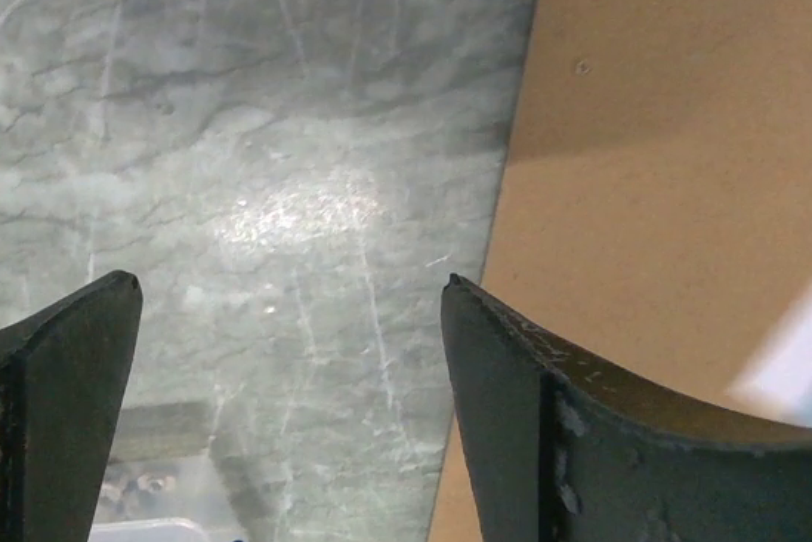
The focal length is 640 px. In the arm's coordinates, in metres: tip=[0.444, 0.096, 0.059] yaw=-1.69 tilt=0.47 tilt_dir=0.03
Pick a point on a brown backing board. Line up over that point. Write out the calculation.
Brown backing board: pixel (731, 101)
Going straight down, the gripper lands at: (305, 206)
Error right in the picture ≈ 0.113 m
Error up in the picture ≈ 0.036 m
Picture right, in the arm's axes = (cos(yaw), sin(yaw)) = (cos(-1.69), sin(-1.69)) = (-0.119, -0.993)
Picture up, in the arm's axes = (-sin(yaw), cos(yaw)) = (0.993, -0.119)
Move = error right * picture right + error up * picture up = 0.113 * (-0.119, -0.993) + 0.036 * (0.993, -0.119) = (0.022, -0.116) m
Target = tip + move = (0.444, 0.096) + (0.022, -0.116) = (0.466, -0.020) m
Distance to move = sqrt(0.022^2 + (-0.116)^2) = 0.118 m
Lined up to begin with (within 0.02 m)? 0.118 >= 0.02, so no
